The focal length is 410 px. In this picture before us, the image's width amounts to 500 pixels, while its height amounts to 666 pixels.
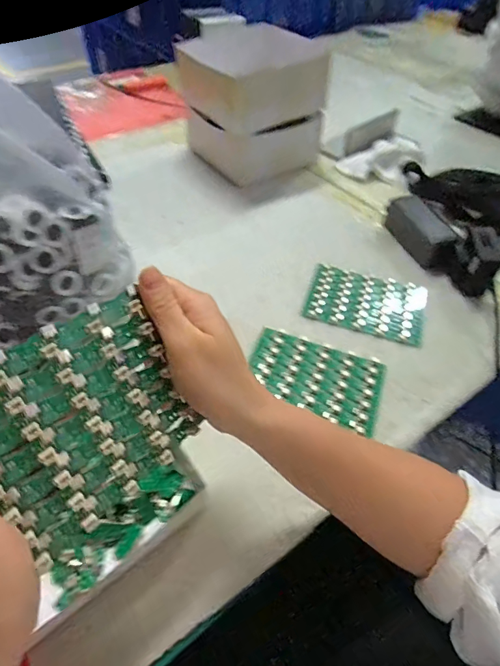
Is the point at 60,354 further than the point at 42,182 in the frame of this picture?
No

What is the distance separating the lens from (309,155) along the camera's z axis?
2.669 ft

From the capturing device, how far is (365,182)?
804mm

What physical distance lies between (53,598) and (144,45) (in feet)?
6.191

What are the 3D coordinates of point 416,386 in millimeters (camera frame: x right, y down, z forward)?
(201, 65, 495)

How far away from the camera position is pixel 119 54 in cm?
169.7

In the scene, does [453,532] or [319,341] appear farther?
[319,341]

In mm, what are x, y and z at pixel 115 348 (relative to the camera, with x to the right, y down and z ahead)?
(-86, 10, 262)

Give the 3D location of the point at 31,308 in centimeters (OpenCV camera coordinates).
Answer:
(-21.8, -2.4, 41.0)

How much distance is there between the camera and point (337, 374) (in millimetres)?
494

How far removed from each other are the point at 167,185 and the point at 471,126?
0.755 metres

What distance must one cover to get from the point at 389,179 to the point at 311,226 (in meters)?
0.241

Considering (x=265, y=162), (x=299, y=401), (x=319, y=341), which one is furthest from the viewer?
(x=265, y=162)

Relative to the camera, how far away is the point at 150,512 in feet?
1.239

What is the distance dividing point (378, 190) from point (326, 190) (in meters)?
0.100

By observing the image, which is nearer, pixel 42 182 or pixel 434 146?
pixel 42 182

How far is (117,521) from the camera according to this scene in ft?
1.204

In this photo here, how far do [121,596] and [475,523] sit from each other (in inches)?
11.17

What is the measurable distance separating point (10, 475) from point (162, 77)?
3.660 ft

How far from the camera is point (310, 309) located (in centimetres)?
56.3

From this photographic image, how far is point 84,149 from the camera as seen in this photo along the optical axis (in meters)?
0.787

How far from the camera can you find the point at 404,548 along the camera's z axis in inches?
13.06

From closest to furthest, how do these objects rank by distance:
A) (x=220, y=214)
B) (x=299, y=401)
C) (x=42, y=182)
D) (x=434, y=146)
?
(x=42, y=182) → (x=299, y=401) → (x=220, y=214) → (x=434, y=146)
